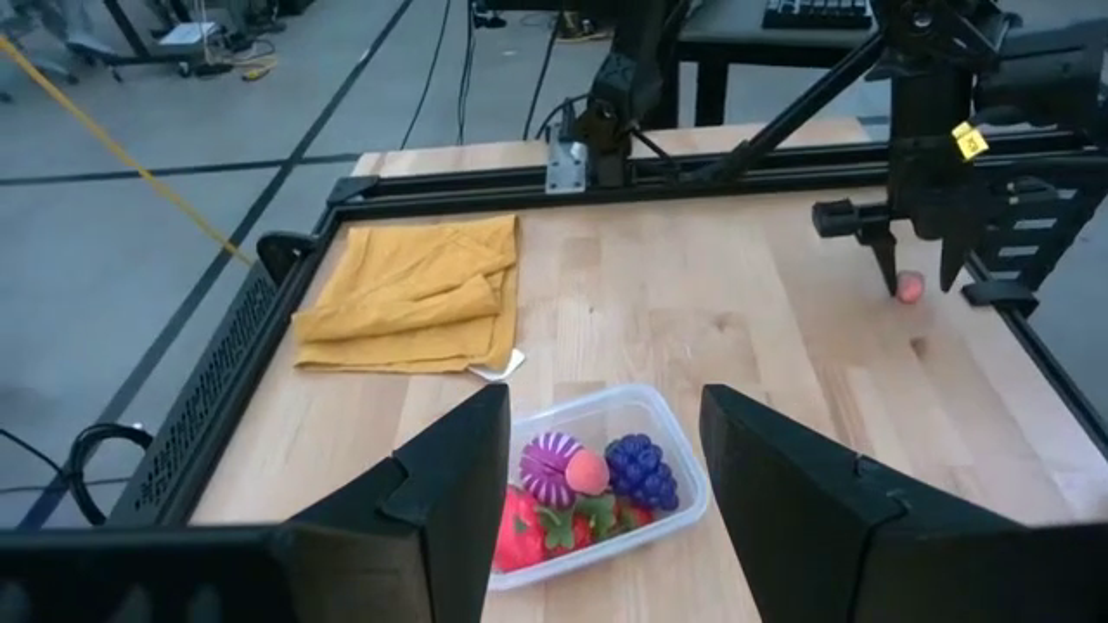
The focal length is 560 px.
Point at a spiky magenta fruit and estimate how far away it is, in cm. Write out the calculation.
Position in the image: (551, 449)
Edges: (545, 503), (553, 431)
Apparent size = √((553 - 545)² + (503 - 431)²) = 72 px
Real size ≈ 5.4 cm
Distance = focal length × real size / apparent size = 560 × 5.4 / 72 = 42.0 cm
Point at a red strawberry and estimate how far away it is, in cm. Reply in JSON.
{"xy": [521, 537], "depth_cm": 38.2}
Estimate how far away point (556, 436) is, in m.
0.432
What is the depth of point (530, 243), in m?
0.681
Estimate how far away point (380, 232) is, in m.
0.709
